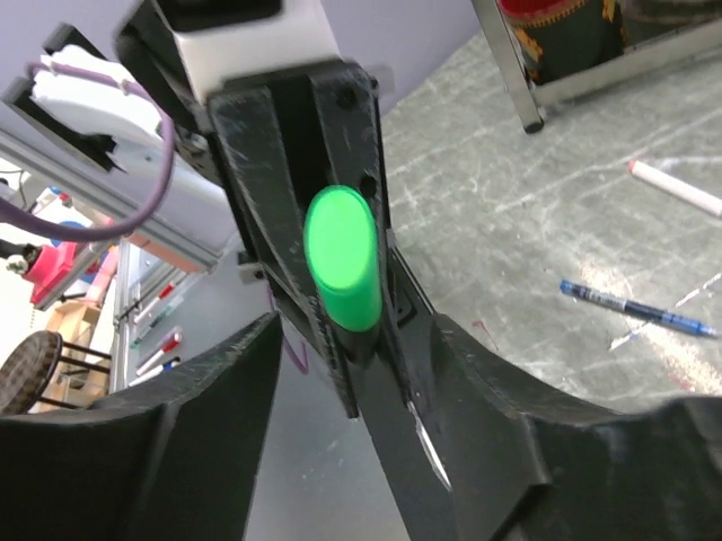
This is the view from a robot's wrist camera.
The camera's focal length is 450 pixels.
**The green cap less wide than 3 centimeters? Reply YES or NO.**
YES

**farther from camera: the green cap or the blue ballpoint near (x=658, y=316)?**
the blue ballpoint

